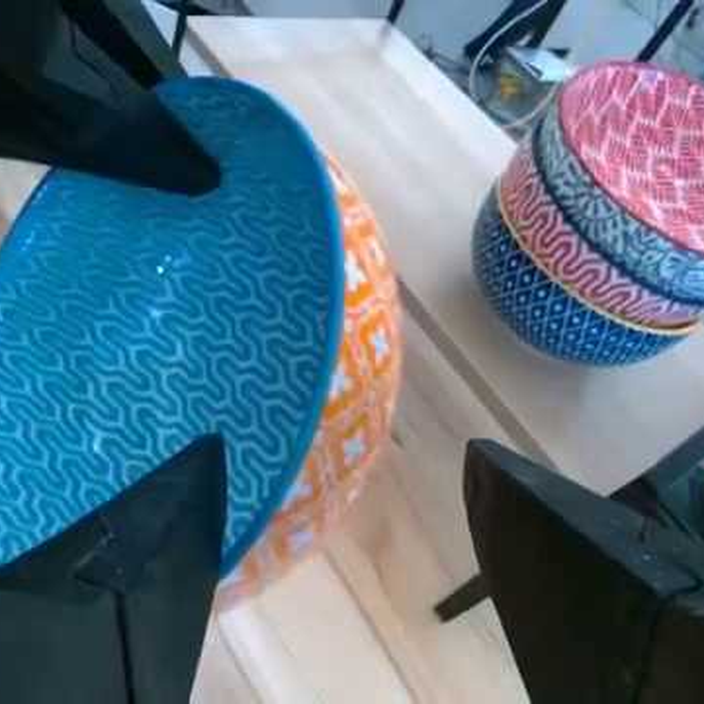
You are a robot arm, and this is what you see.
Project the fingertip-to-light blue bowl at (157, 323) vector onto the approach axis: how long is it? Use a full sentence.

The fingertips would draw level with the light blue bowl at (157, 323) after a forward move of 2.6 inches.

Give the lateral move that would center the gripper on the light blue bowl at (157, 323). Use a full sentence.

The side-to-side move that centers the gripper on the light blue bowl at (157, 323) is 1.9 inches left.

